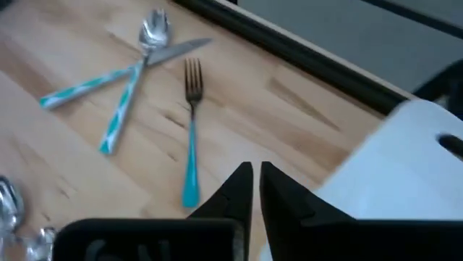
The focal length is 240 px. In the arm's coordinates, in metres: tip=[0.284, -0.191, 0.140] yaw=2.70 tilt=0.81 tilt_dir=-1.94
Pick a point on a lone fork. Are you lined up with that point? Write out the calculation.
Lone fork: pixel (192, 124)
Where the gripper would land if lowered vertically: (256, 209)
Offset right in the picture: about -0.070 m
Offset up in the picture: about 0.094 m
Picture right, in the arm's axes = (cos(yaw), sin(yaw)) = (cos(2.70), sin(2.70)) = (-0.904, 0.427)
Picture up, in the arm's axes = (-sin(yaw), cos(yaw)) = (-0.427, -0.904)
Move = offset right * picture right + offset up * picture up = -0.070 * (-0.904, 0.427) + 0.094 * (-0.427, -0.904) = (0.023, -0.115) m
Target = tip + move = (0.284, -0.191) + (0.023, -0.115) = (0.307, -0.306) m
Distance to move = sqrt(0.023^2 + (-0.115)^2) = 0.117 m
Lined up (within 0.02 m)? 0.117 >= 0.02, so no
